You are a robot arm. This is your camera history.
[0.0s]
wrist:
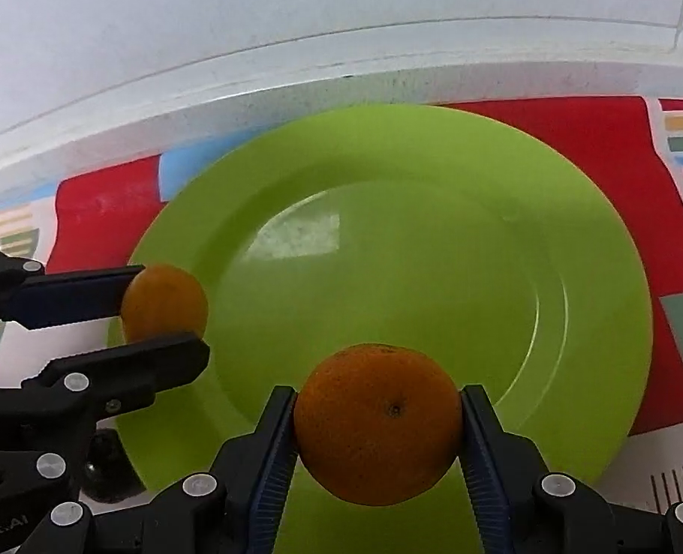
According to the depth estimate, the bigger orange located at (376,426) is 9.3 cm from the camera.
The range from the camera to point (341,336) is 17.5 cm.
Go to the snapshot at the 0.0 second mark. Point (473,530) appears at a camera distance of 11.5 cm.
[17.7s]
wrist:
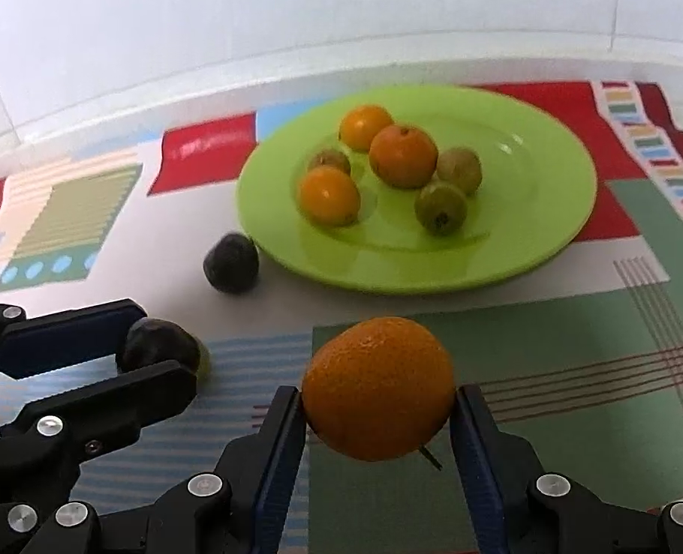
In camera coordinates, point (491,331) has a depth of 19.7 cm.
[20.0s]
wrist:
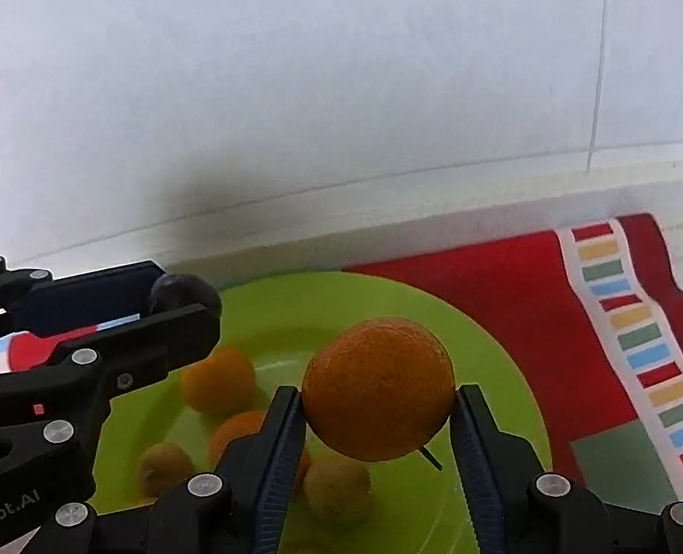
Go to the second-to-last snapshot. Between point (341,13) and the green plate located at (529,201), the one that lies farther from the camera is point (341,13).
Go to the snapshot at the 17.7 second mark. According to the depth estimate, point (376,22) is 32.2 cm from the camera.
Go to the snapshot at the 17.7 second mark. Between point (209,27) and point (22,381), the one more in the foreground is point (22,381).
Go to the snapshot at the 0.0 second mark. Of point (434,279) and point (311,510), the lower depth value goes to point (311,510).
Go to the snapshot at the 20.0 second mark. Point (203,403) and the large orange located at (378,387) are 13.0 cm apart.
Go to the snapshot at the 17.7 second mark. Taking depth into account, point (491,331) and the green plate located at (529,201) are 8.7 cm apart.
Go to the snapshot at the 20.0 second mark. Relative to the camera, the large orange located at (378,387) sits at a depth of 9.9 cm.
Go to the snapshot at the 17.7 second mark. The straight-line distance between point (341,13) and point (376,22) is 2.8 cm.
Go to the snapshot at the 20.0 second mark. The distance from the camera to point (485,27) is 18.8 cm.
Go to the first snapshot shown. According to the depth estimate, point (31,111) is 24.2 cm from the camera.
